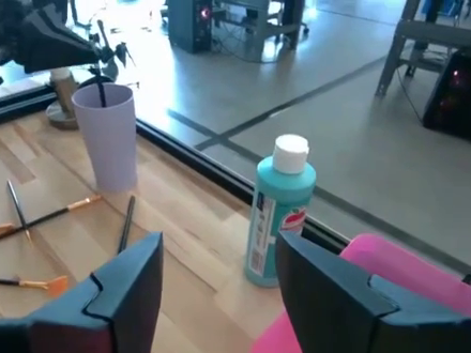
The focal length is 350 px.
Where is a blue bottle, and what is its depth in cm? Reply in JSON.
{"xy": [285, 180], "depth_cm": 28.4}
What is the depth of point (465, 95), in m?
2.100
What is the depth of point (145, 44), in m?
3.729
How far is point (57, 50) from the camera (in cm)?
37.3
